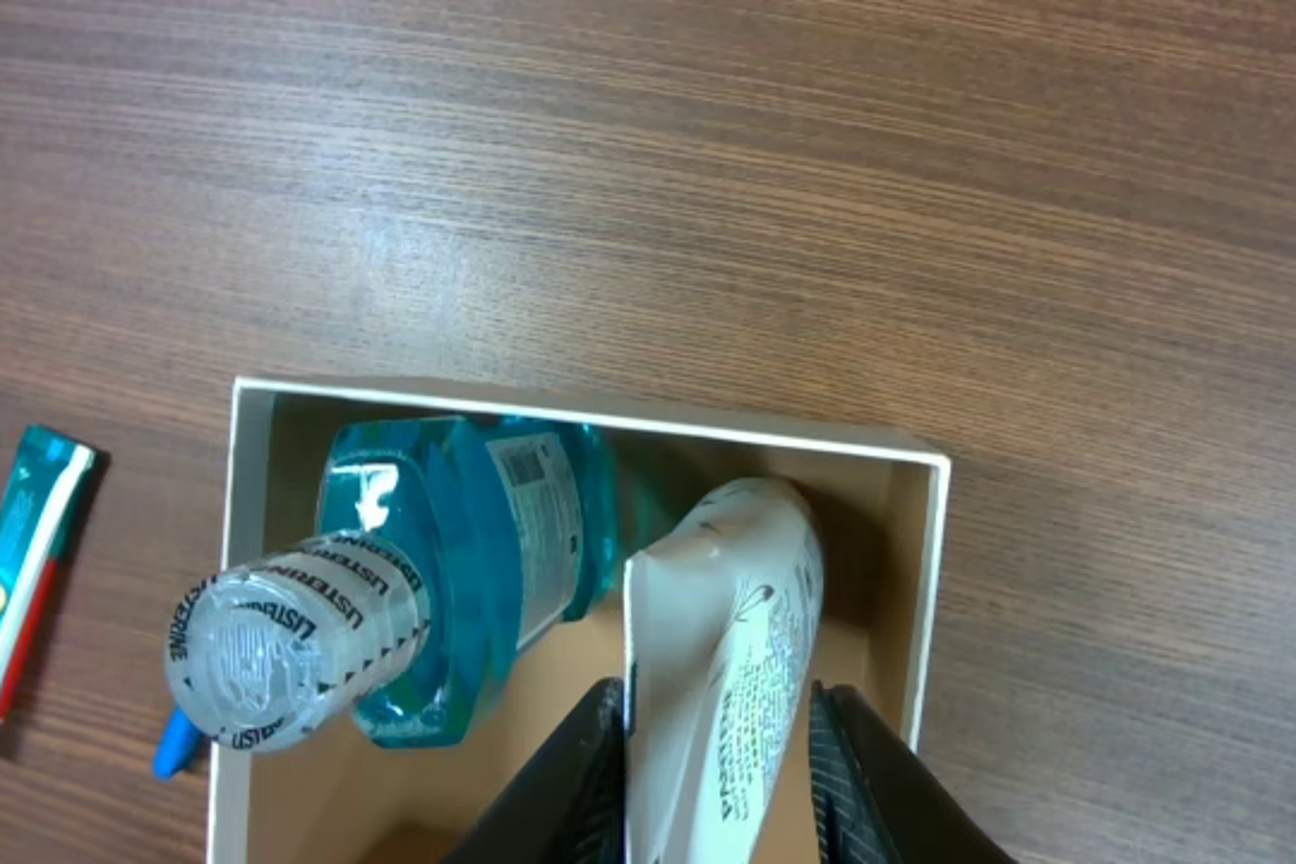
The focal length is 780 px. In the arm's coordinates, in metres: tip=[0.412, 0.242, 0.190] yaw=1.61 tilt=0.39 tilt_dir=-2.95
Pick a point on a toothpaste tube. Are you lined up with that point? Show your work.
Toothpaste tube: at (56, 459)
Going straight down, the gripper lands at: (774, 499)
Error right in the image ≈ -0.286 m
Error up in the image ≈ 0.010 m
Image right, in the arm's axes = (cos(yaw), sin(yaw)) = (cos(1.61), sin(1.61)) = (-0.039, 0.999)
Image up, in the arm's axes = (-sin(yaw), cos(yaw)) = (-0.999, -0.039)
Move = error right · image right + error up · image up = -0.286 · (-0.039, 0.999) + 0.010 · (-0.999, -0.039) = (0.001, -0.286) m
Target = tip + move = (0.412, 0.242) + (0.001, -0.286) = (0.413, -0.044) m
Length of the move = √(0.001² + (-0.286)²) = 0.286 m
Lined up (within 0.02 m)? 0.286 ≥ 0.02, so no
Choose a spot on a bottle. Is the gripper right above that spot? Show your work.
Bottle: at (471, 543)
Going straight down, the gripper lands at: (774, 499)
Error right in the image ≈ -0.063 m
Error up in the image ≈ 0.006 m, after correcting for the viewing angle (in raw pixels, the point is below the landing spot)
Image right, in the arm's axes = (cos(yaw), sin(yaw)) = (cos(1.61), sin(1.61)) = (-0.039, 0.999)
Image up, in the arm's axes = (-sin(yaw), cos(yaw)) = (-0.999, -0.039)
Move = error right · image right + error up · image up = -0.063 · (-0.039, 0.999) + 0.006 · (-0.999, -0.039) = (-0.004, -0.063) m
Target = tip + move = (0.412, 0.242) + (-0.004, -0.063) = (0.408, 0.179) m
Length of the move = √((-0.004)² + (-0.063)²) = 0.063 m
Lined up (within 0.02 m)? 0.063 ≥ 0.02, so no
